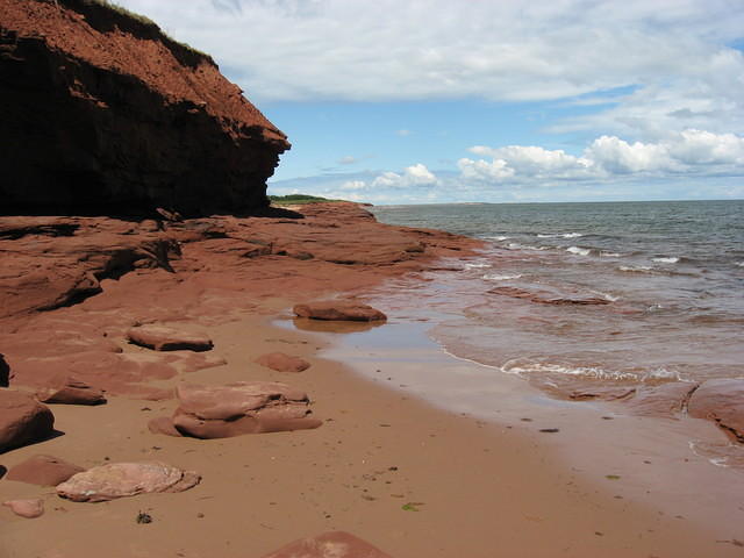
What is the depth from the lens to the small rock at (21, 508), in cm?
376.6
